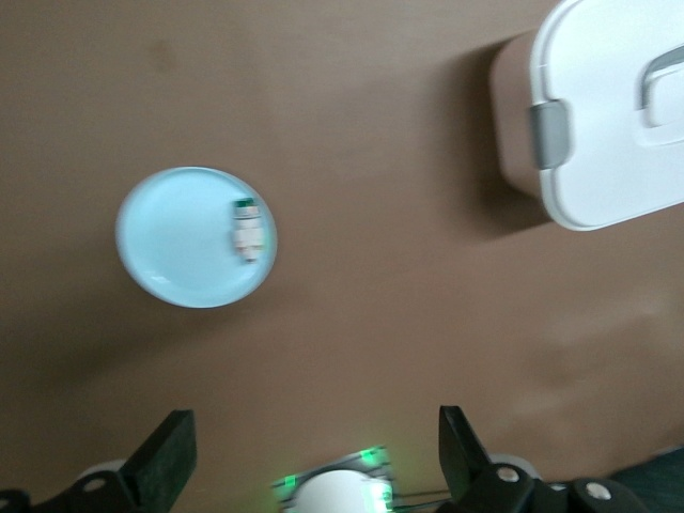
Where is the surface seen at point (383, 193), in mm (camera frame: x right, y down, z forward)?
(50, -90, 558)

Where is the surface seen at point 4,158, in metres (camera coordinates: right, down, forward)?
(-0.389, -0.116, 0.468)

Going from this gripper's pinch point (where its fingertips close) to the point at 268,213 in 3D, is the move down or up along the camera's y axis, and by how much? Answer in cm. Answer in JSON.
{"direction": "up", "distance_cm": 12.4}

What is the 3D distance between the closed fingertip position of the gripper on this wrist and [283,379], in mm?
483

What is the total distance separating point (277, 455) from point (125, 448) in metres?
0.228

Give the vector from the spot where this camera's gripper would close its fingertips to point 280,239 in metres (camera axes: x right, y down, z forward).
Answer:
(-0.076, -0.090, 0.389)

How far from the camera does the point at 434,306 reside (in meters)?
0.627

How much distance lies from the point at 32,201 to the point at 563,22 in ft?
1.969

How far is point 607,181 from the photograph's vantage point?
0.435 metres

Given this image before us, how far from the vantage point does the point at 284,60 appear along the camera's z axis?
1.590 feet

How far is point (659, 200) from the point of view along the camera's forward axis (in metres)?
0.457

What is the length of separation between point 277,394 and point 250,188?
1.035 ft

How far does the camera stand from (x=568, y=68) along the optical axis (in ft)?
1.276

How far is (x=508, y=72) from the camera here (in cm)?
46.2

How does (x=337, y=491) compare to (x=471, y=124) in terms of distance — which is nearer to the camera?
(x=471, y=124)

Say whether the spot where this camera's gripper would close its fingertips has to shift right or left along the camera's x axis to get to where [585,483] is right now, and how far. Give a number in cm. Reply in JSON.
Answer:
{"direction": "right", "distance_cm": 6.8}

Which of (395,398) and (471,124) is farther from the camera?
(395,398)

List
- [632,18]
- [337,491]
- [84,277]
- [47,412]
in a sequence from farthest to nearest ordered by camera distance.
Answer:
[337,491] → [47,412] → [84,277] → [632,18]

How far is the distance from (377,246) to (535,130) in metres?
0.249

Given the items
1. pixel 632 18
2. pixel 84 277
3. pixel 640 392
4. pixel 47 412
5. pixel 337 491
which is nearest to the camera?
pixel 632 18

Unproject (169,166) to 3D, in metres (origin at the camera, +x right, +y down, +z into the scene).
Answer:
(-0.214, -0.115, 0.501)

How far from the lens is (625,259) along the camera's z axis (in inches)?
25.96

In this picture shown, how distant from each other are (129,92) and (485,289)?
542 mm

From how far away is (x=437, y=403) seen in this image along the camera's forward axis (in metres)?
0.689

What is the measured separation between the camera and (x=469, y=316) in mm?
644

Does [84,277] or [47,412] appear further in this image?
[47,412]

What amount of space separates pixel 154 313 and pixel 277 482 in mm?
356
